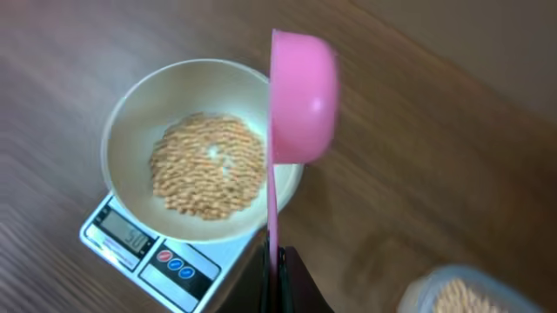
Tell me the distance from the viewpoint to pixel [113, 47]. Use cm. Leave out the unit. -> 37.3
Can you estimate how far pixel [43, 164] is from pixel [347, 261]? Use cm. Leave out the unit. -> 36.6
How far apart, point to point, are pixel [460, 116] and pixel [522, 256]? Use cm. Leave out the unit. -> 19.5
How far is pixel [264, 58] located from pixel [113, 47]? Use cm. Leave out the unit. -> 20.1
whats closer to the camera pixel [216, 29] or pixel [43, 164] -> pixel [43, 164]
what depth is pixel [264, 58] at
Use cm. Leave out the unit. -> 39.4
